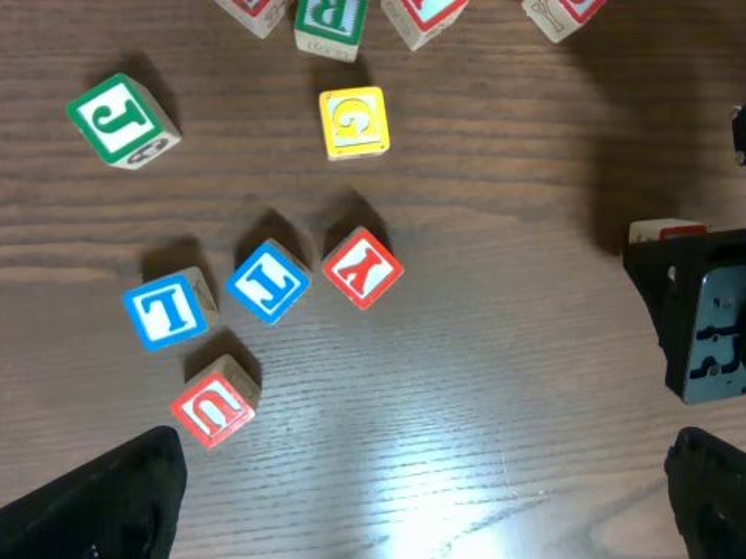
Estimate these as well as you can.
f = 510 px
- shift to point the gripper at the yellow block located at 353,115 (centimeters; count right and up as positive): -3.2, 3.7
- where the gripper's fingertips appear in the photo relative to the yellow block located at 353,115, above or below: below
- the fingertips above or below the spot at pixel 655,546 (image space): above
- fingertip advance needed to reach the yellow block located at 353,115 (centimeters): 17.8
